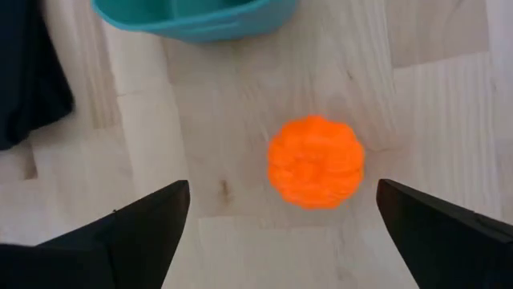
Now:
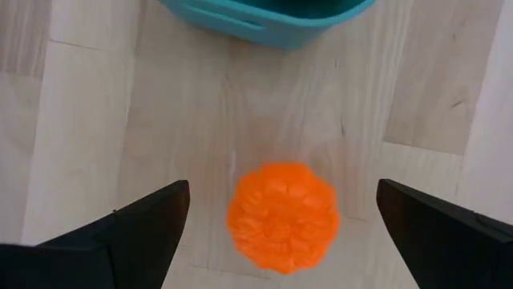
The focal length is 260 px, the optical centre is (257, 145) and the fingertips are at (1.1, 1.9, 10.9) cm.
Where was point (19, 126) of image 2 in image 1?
[120, 161]
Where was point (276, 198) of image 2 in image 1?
[297, 147]
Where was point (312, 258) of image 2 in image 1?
[346, 186]
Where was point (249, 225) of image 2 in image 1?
[284, 175]
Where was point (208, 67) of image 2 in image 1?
[223, 70]
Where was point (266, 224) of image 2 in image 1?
[296, 171]
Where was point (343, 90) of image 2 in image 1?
[337, 40]
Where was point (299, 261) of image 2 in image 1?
[335, 193]
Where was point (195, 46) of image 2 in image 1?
[209, 59]
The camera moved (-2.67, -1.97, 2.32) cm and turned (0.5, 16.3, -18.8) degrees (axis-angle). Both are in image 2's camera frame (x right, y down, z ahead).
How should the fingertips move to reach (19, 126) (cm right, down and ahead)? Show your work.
Match in image 1: (120, 161)
Lens distortion: small
With the camera's turn undone = (120, 161) rotated by (-0.5, -16.3, 18.8) degrees = (9, 98)
Shift in y = 98 - 126 = -28 px
Pixels from centre = 98 - 145 = -47 px
Depth = (focal length * move down - pixels from centre * move ahead) / shift = (260 * (-1.97) - (-47) * 2.32) / (-28) = (-512.2 - (-109.04)) / (-28) = -403.16 / (-28) = 14.4 cm
Right of the camera ≈ -13.4 cm
Down from the camera ≈ -1.1 cm
Offset = (right, down, depth) - fingertips = (-13.4, -1.1, 14.4) - (1.1, 1.9, 10.9) = (-14.5, -3.0, 3.5) cm
Between the fingers? no
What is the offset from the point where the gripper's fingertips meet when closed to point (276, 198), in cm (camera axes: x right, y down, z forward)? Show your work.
Match in image 1: (297, 147)
Lens distortion: small
With the camera's turn undone = (297, 147) rotated by (-0.5, -16.3, 18.8) degrees = (221, 150)
Shift in x = 221 - 276 = -55 px
Pixels from centre = 221 - 257 = -36 px
Depth = (focal length * move right - pixels from centre * move ahead) / shift = (260 * (-2.67) - (-36) * 2.32) / (-55) = (-694.2 - (-83.52)) / (-55) = -610.68 / (-55) = 11.1 cm
Right of the camera = (x - centre x) * depth / focal length = (276 - 257) * 11.1 / 260 = 0.8 cm
Down from the camera = (y - centre y) * depth / focal length = (198 - 145) * 11.1 / 260 = 2.3 cm
Offset = (right, down, depth) - fingertips = (0.8, 2.3, 11.1) - (1.1, 1.9, 10.9) = (-0.3, 0.4, 0.2) cm
Between the fingers? yes
